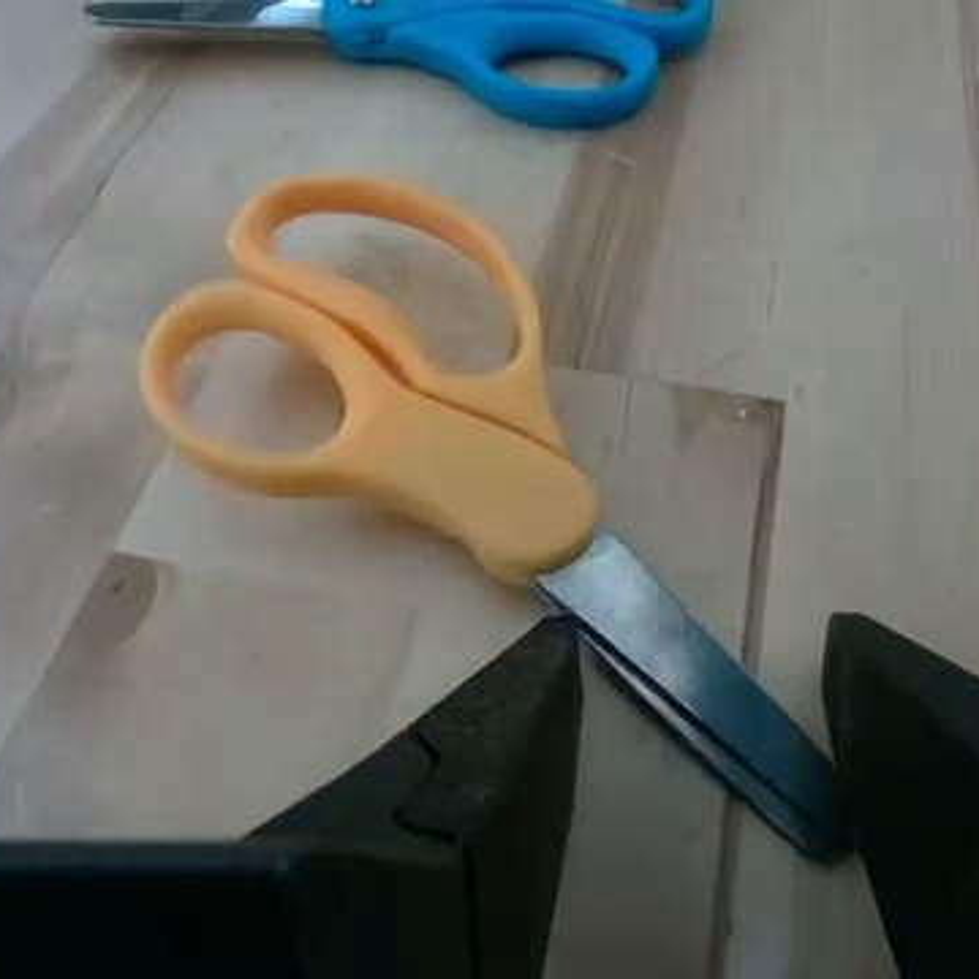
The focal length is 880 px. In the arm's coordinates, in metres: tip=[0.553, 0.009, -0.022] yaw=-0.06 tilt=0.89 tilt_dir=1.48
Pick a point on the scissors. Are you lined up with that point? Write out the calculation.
Scissors: pixel (441, 452)
Spot straight below the gripper: (703, 652)
Offset right in the image ≈ -0.033 m
Offset up in the image ≈ 0.023 m
Image right, in the arm's axes = (cos(yaw), sin(yaw)) = (cos(-0.06), sin(-0.06)) = (0.998, -0.060)
Image up, in the arm's axes = (-sin(yaw), cos(yaw)) = (0.060, 0.998)
Move = offset right × image right + offset up × image up = -0.033 × (0.998, -0.060) + 0.023 × (0.060, 0.998) = (-0.032, 0.025) m
New position = tip + move = (0.553, 0.009) + (-0.032, 0.025) = (0.521, 0.034) m
Distance to move = √((-0.032)² + 0.025²) = 0.041 m
Lined up (within 0.02 m)? 0.041 ≥ 0.02, so no
